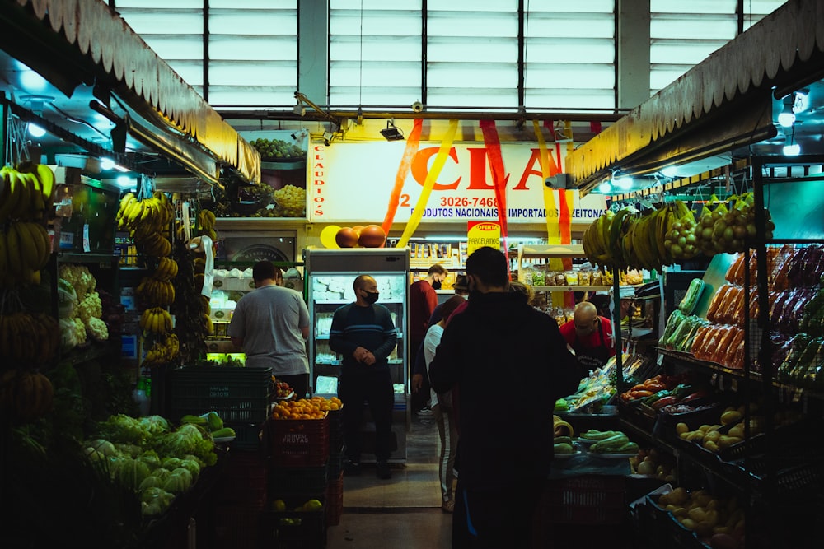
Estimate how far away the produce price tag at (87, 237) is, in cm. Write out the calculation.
Opposite edges: (85, 223), (86, 252)
Actual span ≈ 17.9 cm
Apparent span = √((86 − 85)² + (252 − 223)²) = 29 px
Focal length ≈ 800 px
Depth = focal length × actual span / apparent span = 800 × 17.9 / 29 = 493.8 cm
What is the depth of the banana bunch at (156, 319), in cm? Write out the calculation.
Opposite edges: (140, 320), (172, 320)
Actual span ≈ 23.5 cm
Apparent span = 172 − 140 = 32 px
Depth = focal length × actual span / apparent span = 800 × 23.5 / 32 = 587.5 cm
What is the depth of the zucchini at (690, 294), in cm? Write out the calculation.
Opposite edges: (701, 279), (683, 314)
Actual span ≈ 29.8 cm
Apparent span = √((701 − 683)² + (314 − 279)²) = 39 px
Depth = focal length × actual span / apparent span = 800 × 29.8 / 39 = 611.3 cm
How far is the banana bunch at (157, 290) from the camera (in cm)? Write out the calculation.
Opposite edges: (136, 292), (175, 292)
Actual span ≈ 28.0 cm
Apparent span = 175 − 136 = 39 px
Depth = focal length × actual span / apparent span = 800 × 28.0 / 39 = 574.4 cm
